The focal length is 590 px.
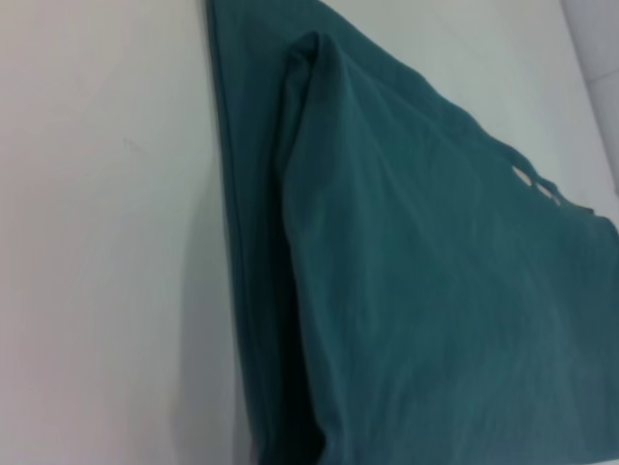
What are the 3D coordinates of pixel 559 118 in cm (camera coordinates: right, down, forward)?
(29.7, -13.5, 71.9)

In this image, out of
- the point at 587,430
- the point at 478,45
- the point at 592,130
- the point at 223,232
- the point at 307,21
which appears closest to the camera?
the point at 223,232

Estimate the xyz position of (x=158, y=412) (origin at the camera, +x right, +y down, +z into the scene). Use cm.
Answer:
(-4.4, 5.3, 17.4)

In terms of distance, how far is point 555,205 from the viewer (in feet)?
1.717

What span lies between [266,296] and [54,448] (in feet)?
0.286

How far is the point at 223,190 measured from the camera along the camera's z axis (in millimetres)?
225

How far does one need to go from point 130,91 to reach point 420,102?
0.749 feet

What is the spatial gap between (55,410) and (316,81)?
17.1 cm

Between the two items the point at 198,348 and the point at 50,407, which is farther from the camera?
the point at 198,348

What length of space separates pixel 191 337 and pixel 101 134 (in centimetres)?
7.1

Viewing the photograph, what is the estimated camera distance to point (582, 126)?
81.4cm

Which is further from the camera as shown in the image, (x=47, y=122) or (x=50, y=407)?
(x=47, y=122)

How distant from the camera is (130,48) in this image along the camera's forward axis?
0.213m

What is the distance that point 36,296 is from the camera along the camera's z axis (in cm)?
15.8

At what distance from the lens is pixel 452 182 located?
0.366 metres

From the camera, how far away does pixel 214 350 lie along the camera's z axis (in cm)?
19.8

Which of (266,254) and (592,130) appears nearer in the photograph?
(266,254)

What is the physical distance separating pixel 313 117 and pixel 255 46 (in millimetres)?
43

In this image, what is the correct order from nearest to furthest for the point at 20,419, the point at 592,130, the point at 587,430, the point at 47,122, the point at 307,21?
the point at 20,419
the point at 47,122
the point at 307,21
the point at 587,430
the point at 592,130

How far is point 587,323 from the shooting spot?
492 mm

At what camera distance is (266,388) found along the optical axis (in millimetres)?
201

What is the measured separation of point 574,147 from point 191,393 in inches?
26.47

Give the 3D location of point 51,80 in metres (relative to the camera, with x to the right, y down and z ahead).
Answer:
(-0.079, -0.046, 0.183)
